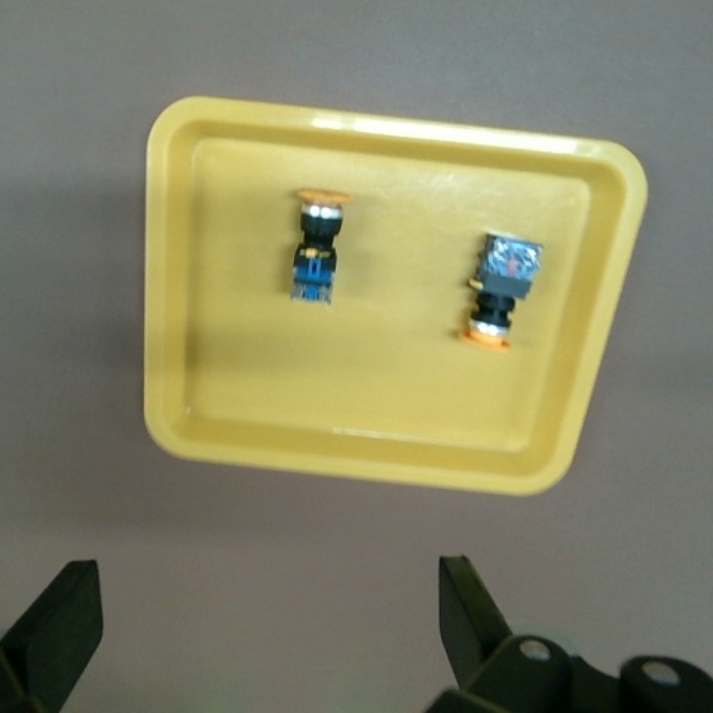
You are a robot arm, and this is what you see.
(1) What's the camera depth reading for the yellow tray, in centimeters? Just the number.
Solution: 45.8
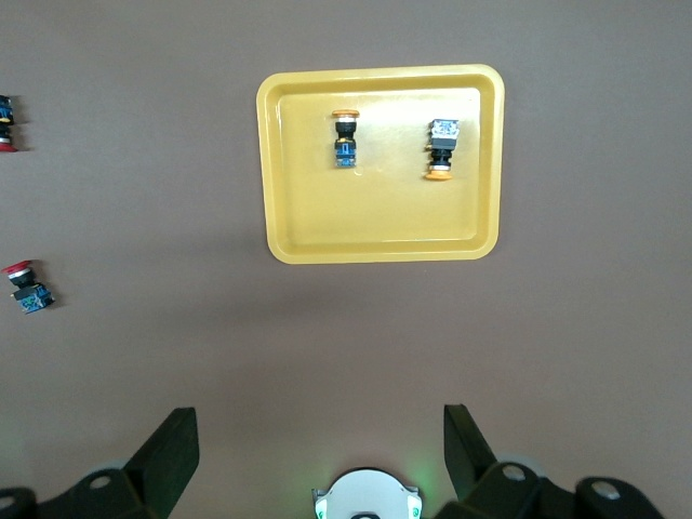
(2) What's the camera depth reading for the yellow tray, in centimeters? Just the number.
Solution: 62.3
